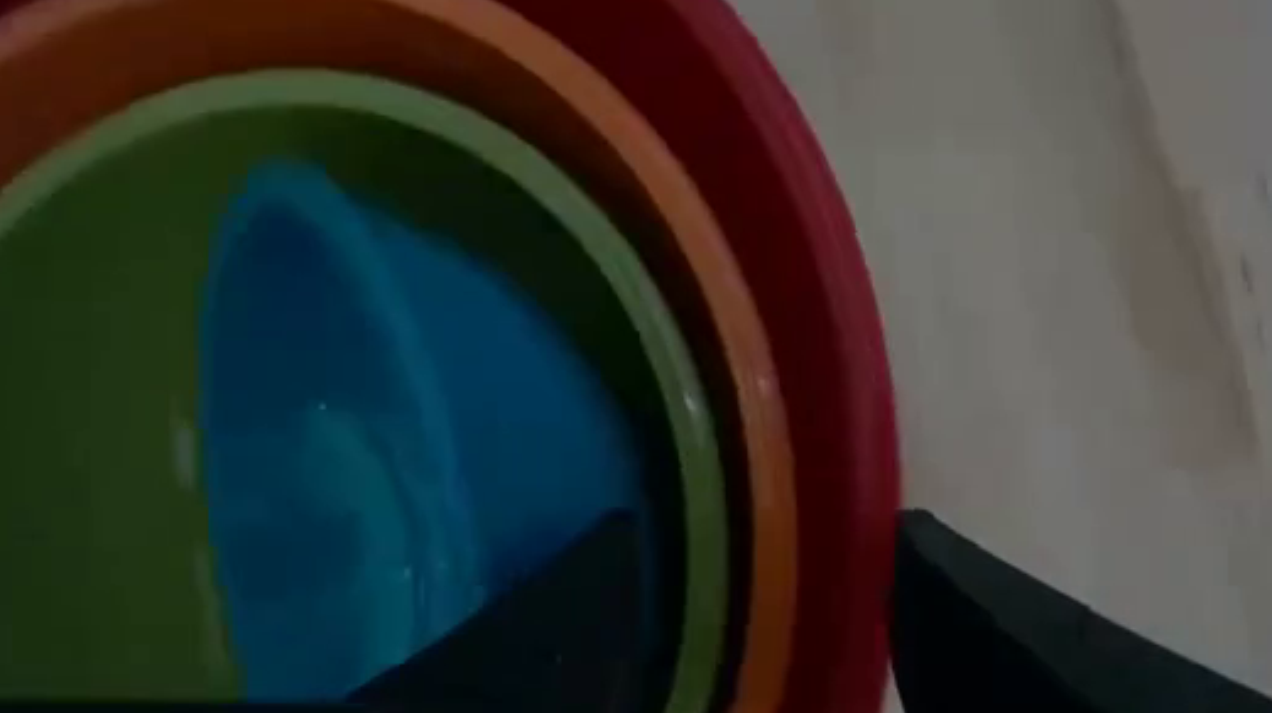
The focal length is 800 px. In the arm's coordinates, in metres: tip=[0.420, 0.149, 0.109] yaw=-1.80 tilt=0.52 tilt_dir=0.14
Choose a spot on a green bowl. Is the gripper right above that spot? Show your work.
Green bowl: pixel (18, 373)
Where the gripper would land: (765, 536)
Offset right in the image ≈ -0.139 m
Offset up in the image ≈ 0.027 m
Image right, in the arm's axes = (cos(yaw), sin(yaw)) = (cos(-1.80), sin(-1.80)) = (-0.227, -0.974)
Image up, in the arm's axes = (-sin(yaw), cos(yaw)) = (0.974, -0.227)
Move = offset right * image right + offset up * image up = -0.139 * (-0.227, -0.974) + 0.027 * (0.974, -0.227) = (0.058, 0.129) m
New position = tip + move = (0.420, 0.149) + (0.058, 0.129) = (0.478, 0.278) m
Distance to move = sqrt(0.058^2 + 0.129^2) = 0.141 m
Lined up (within 0.02 m)? 0.141 >= 0.02, so no
